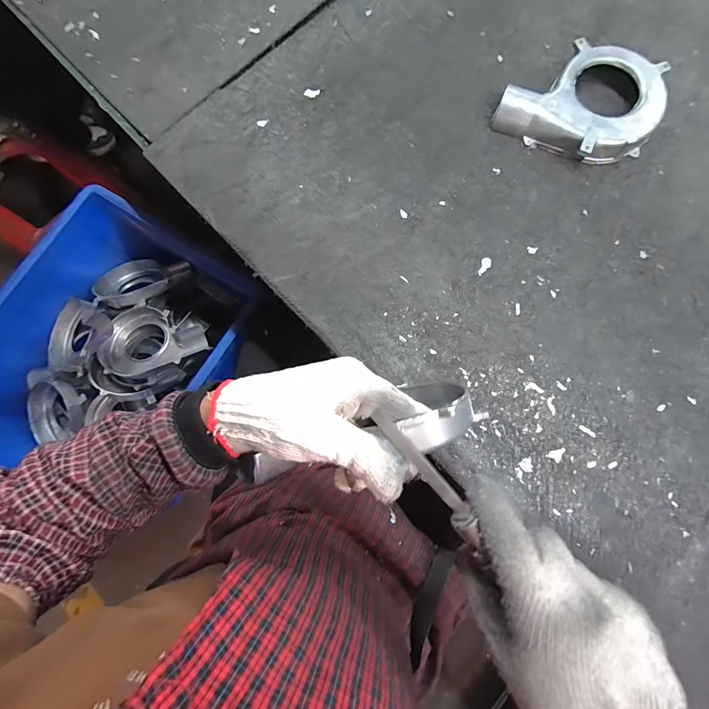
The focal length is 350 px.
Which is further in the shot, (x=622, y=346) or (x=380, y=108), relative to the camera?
(x=380, y=108)

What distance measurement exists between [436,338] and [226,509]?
0.356 metres

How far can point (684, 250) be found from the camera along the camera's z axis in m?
0.422

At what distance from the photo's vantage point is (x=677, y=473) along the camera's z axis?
0.379 m

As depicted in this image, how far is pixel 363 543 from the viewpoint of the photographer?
1.464ft

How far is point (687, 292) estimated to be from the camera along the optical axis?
1.354ft

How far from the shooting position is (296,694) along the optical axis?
20.4 cm

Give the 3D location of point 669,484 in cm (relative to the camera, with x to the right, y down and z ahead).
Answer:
(34.5, 14.3, 37.8)

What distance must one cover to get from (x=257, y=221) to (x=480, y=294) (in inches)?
11.45

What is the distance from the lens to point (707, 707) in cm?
33.5

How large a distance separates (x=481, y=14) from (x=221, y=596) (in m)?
0.734

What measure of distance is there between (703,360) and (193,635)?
556mm

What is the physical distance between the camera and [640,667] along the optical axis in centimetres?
19.2

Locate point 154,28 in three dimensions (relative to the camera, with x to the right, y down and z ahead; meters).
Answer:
(-0.293, -0.477, 0.506)

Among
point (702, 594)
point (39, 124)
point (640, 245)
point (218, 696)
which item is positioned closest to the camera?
point (218, 696)

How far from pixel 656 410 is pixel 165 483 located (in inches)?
19.74

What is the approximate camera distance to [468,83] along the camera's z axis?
18.46 inches

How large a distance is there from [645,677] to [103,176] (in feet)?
5.053

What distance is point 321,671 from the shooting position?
224mm

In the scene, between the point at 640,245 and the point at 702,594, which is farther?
the point at 640,245

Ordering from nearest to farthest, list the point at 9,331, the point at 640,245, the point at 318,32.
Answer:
the point at 640,245 < the point at 318,32 < the point at 9,331

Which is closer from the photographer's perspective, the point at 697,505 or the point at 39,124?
the point at 697,505

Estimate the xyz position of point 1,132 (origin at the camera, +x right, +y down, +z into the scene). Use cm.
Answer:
(-83.1, -52.2, 81.5)
